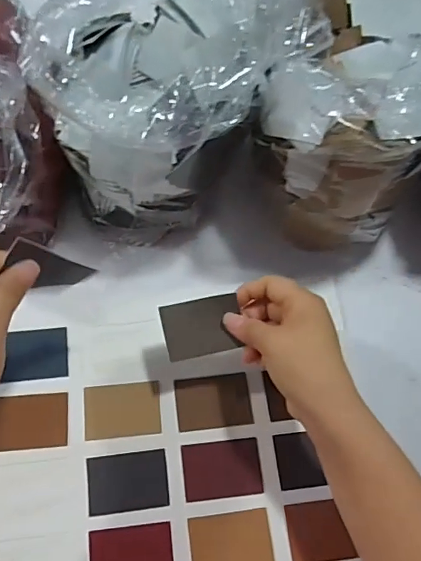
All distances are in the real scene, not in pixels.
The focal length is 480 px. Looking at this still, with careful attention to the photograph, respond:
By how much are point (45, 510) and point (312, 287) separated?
323mm

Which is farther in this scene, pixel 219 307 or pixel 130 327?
pixel 130 327

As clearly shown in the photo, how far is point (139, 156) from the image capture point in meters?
0.389

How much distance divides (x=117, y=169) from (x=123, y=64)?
4.07 inches

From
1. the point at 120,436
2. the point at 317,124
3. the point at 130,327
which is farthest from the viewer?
the point at 130,327

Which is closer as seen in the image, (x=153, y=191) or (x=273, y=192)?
(x=153, y=191)

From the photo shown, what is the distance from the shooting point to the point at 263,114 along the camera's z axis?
1.350 ft

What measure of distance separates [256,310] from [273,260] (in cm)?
10.8

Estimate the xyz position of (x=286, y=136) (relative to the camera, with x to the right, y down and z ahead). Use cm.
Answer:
(6.1, -11.6, 40.2)

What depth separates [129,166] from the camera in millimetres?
404

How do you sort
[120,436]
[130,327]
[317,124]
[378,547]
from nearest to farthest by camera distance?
[378,547], [317,124], [120,436], [130,327]

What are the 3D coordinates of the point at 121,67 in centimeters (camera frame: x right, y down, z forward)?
(-7.9, -18.6, 44.3)

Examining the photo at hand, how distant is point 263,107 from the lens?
40.8cm

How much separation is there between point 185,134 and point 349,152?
126 mm

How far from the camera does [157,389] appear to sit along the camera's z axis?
435mm

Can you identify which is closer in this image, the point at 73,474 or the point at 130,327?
the point at 73,474

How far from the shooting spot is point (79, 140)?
405 millimetres

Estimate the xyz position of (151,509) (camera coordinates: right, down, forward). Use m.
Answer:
(-0.050, 0.194, 0.389)

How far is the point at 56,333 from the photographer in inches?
17.59

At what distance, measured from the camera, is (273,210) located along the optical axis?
0.504 m

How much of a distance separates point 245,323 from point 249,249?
13.9 cm

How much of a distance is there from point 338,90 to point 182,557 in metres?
0.377

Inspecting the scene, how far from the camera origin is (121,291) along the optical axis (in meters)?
0.465
